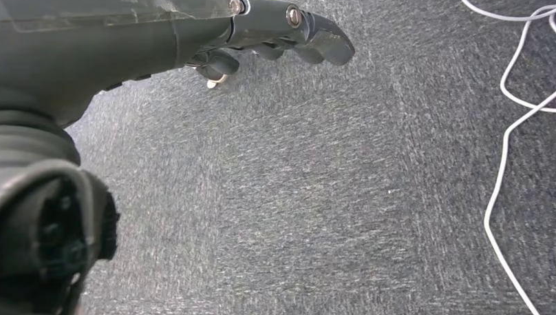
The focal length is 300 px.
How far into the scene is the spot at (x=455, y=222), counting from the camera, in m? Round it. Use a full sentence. Along the camera's viewing axis, the spot at (x=455, y=222) is 0.52 meters out.
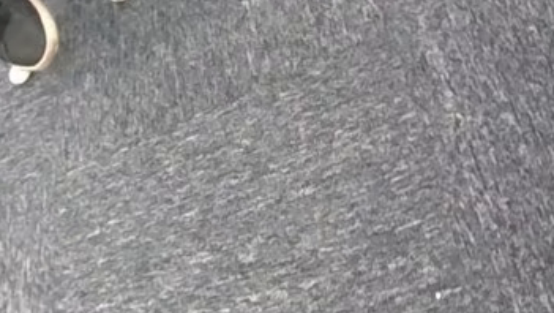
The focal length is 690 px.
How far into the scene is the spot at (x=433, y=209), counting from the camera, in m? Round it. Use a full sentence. Along the camera's viewing axis, the spot at (x=433, y=209) is 0.65 meters out.
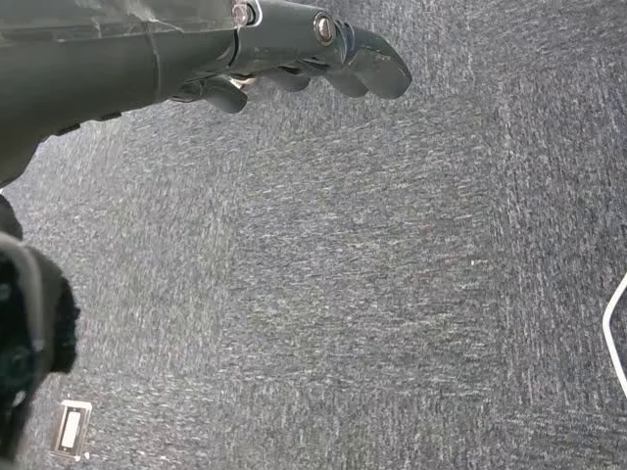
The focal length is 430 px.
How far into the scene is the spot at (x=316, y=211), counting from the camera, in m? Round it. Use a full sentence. Along the camera's viewing axis, the spot at (x=316, y=211) is 0.77 meters out.
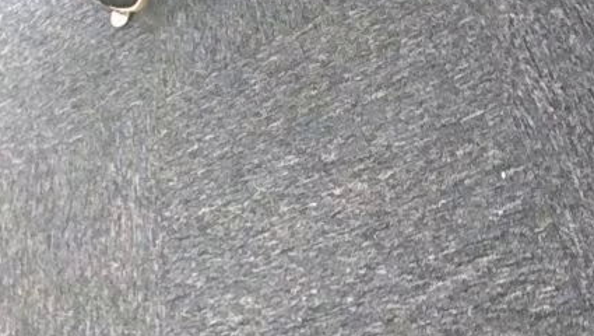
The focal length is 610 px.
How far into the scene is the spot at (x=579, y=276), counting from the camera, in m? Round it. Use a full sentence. Along the camera's viewing axis, the spot at (x=579, y=276) is 0.55 meters out.
